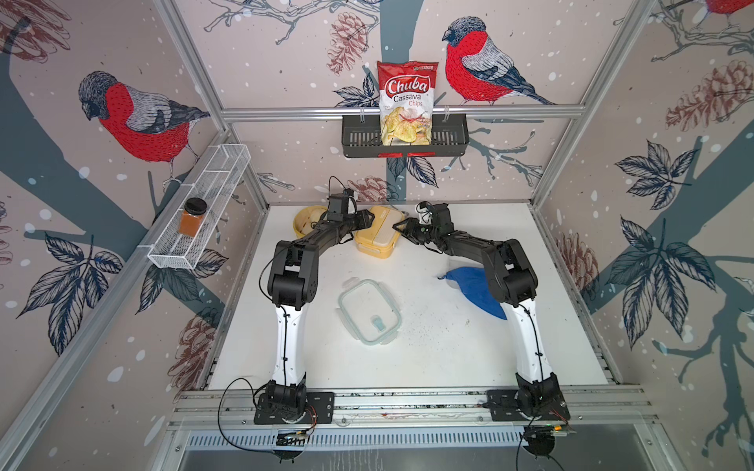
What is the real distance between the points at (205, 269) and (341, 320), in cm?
45.6
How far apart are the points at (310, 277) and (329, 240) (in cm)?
17.2
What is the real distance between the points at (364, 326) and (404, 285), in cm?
19.4
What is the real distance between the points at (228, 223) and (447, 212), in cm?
77.0
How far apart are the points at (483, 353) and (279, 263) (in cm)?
65.3
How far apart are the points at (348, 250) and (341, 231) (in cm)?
24.5
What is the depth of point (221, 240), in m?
0.98
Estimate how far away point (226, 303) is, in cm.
99.9
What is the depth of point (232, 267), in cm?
103.3
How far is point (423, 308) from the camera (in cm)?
92.9
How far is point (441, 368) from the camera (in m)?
0.82
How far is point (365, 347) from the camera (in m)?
0.85
